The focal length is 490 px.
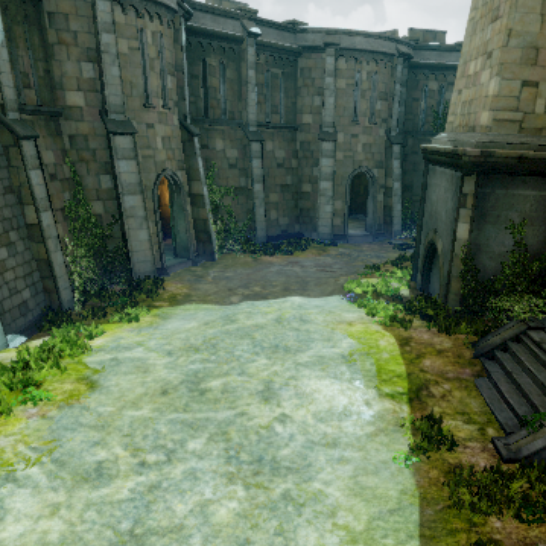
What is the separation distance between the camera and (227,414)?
951 centimetres

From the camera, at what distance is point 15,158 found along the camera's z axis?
14715 mm

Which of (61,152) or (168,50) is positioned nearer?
(61,152)

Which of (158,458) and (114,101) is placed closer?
(158,458)

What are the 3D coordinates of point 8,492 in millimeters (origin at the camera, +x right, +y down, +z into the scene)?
(-3838, 3254, 7356)

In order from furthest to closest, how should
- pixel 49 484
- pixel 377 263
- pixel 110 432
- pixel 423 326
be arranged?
pixel 377 263 → pixel 423 326 → pixel 110 432 → pixel 49 484

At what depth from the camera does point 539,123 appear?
41.4 ft

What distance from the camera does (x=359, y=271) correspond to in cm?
2016

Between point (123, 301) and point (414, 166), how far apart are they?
19947mm

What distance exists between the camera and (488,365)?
11080 millimetres

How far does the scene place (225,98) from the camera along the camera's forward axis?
24.5 meters

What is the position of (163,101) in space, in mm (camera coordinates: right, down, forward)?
(-3976, -6375, 20292)

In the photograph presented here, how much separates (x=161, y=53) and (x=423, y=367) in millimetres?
15584

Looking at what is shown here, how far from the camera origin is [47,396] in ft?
32.5

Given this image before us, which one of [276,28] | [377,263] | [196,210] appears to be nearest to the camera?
[377,263]

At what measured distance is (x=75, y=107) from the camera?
59.4ft

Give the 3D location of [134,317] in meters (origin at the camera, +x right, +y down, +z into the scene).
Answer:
(-4.02, 1.41, 15.12)

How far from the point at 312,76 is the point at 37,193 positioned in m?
16.6

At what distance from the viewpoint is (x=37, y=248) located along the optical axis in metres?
15.3

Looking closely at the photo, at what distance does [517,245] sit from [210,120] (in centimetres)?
1566

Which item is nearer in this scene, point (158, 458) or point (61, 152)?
point (158, 458)

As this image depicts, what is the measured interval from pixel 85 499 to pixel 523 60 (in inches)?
538

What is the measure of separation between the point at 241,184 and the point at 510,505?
20966mm
